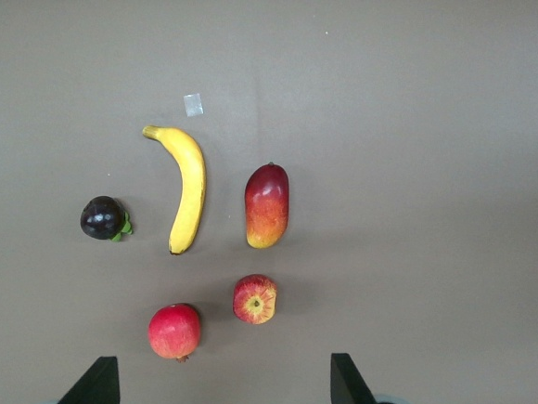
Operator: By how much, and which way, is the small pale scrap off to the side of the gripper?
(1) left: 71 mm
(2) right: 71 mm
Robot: 1
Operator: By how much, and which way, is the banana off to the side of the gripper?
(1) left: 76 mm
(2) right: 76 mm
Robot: 1
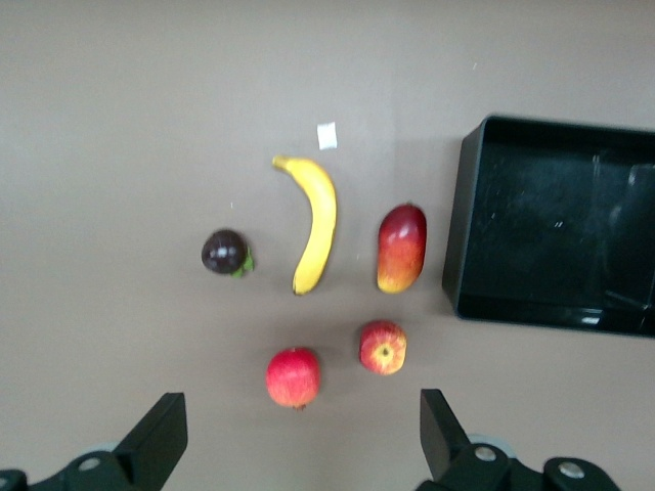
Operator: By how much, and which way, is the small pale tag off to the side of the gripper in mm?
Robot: Right: 6 mm.
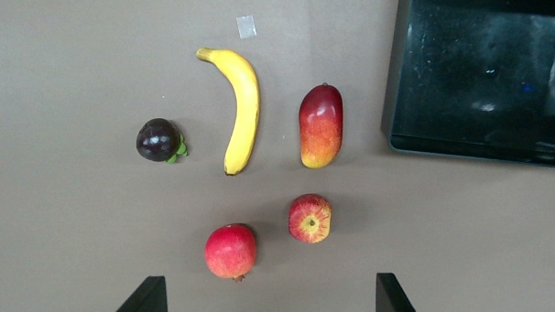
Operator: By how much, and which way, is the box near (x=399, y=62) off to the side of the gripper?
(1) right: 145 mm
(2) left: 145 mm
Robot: 1
